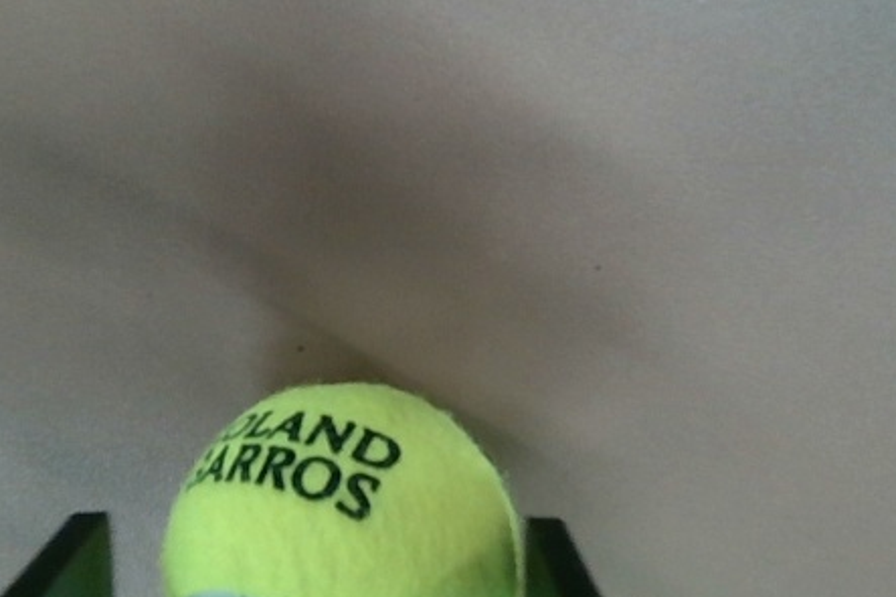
the tennis ball at (342,557) horizontal offset from tool tip: Right by 0.5 cm
the tennis ball at (342,557) depth (from camera): 12.1 cm
